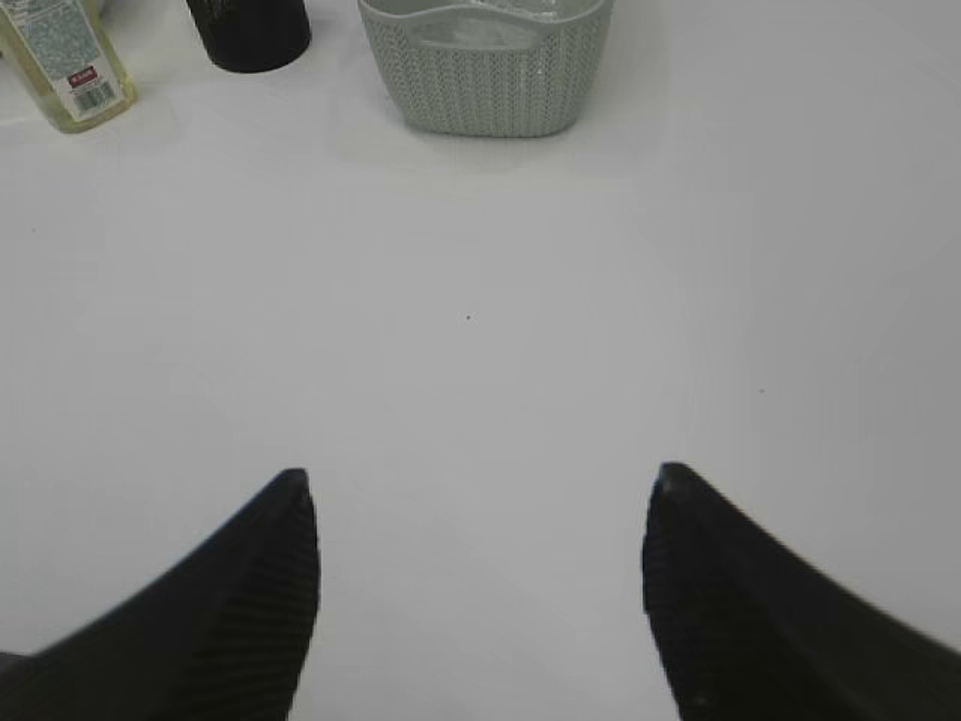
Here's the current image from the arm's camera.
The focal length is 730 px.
1. Quick sanity check: is the basket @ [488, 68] closer than 20 inches to the end effector tips?
Yes.
